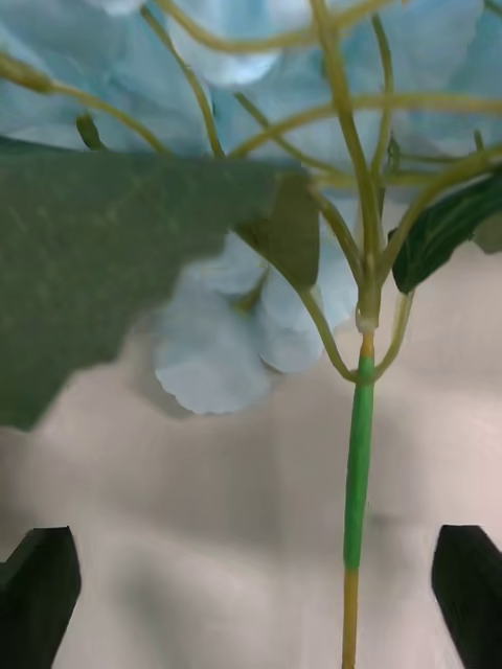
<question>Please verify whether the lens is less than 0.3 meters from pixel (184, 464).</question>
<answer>Yes.</answer>
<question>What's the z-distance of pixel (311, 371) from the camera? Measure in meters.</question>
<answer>0.124</answer>
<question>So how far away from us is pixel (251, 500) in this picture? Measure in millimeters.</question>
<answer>122</answer>
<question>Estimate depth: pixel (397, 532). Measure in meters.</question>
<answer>0.116</answer>
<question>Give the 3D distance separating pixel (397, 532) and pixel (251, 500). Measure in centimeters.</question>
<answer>4.3</answer>
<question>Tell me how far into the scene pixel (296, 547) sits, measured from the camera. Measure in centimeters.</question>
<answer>11.9</answer>
